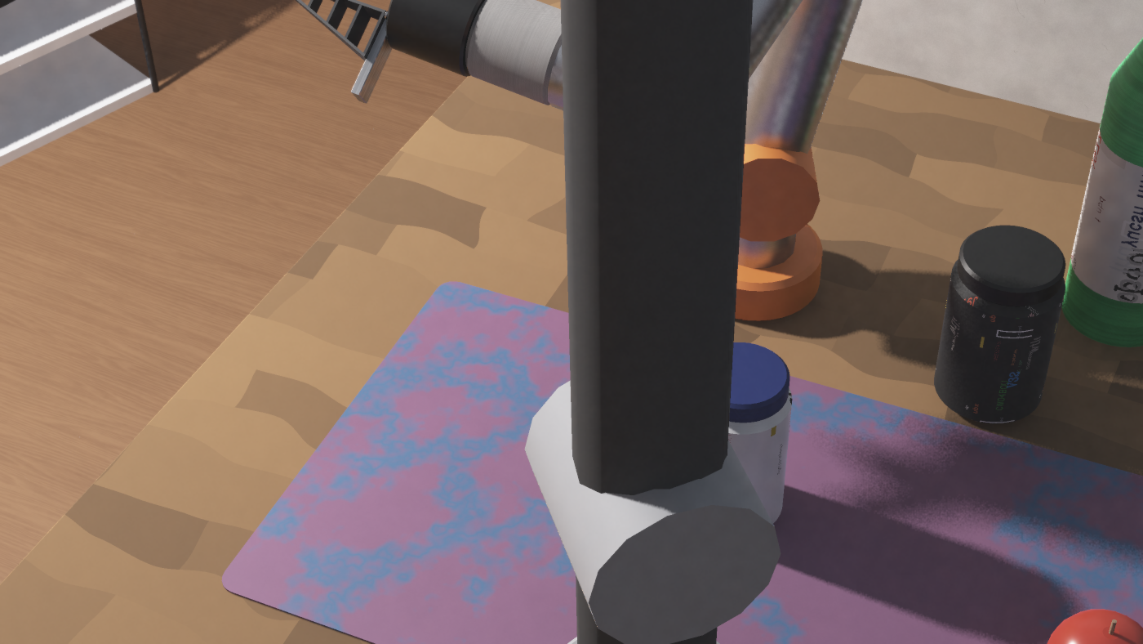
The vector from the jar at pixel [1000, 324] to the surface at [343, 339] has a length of 44 centimeters.
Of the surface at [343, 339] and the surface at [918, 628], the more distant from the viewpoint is the surface at [343, 339].
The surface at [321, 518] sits 113 centimeters from the camera.
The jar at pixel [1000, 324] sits 112 centimeters from the camera.
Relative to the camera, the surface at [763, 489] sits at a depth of 109 centimeters.
